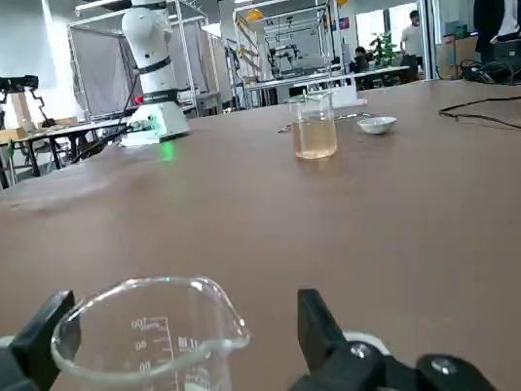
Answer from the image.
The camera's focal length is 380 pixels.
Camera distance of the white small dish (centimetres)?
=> 69.6 centimeters
